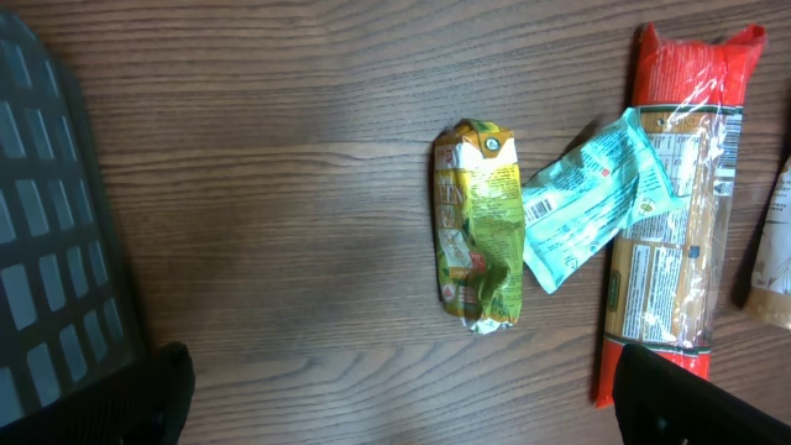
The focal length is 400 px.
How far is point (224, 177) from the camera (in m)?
0.285
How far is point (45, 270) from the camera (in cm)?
18.5
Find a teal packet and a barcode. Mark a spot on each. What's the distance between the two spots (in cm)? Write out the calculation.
Teal packet: pixel (602, 189), depth ≈ 29.1 cm
Barcode: pixel (726, 171), depth ≈ 29.1 cm
Difference across the image ≈ 9.3 cm
Depth difference = 29.1 − 29.1 = 0.0 cm
Distance = √(difference across the image² + depth difference²) = √(9.3² + 0.0²) = 9.3 cm
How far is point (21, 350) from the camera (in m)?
0.163
